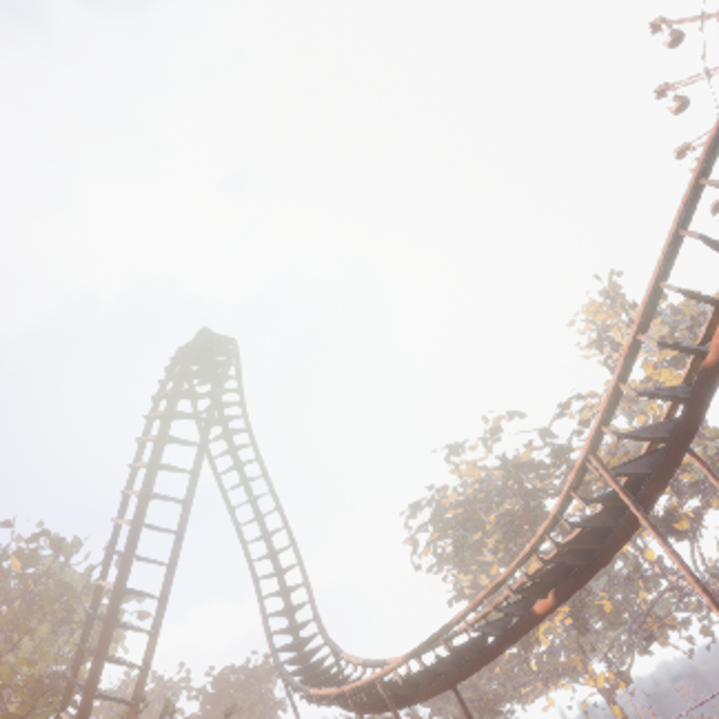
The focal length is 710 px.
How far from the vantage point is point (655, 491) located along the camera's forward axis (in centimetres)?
1476

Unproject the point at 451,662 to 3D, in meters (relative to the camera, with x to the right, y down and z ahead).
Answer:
(2.20, 7.68, 20.25)

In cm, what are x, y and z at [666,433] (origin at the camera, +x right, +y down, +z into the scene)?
(552, 121, 1415)

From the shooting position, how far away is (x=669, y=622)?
206ft

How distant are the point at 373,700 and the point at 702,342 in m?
14.3

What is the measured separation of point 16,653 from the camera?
2595 centimetres

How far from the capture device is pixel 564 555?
1727 cm

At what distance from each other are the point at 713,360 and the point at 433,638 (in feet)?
33.4

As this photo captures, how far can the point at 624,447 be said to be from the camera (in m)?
59.7

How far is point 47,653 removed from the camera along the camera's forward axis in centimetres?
2328

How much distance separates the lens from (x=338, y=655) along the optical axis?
91.6ft

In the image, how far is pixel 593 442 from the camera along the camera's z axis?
14266 millimetres

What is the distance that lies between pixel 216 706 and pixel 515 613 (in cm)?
7012

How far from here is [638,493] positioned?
15.2m

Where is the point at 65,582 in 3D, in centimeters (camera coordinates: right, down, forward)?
(-1015, 740, 2436)
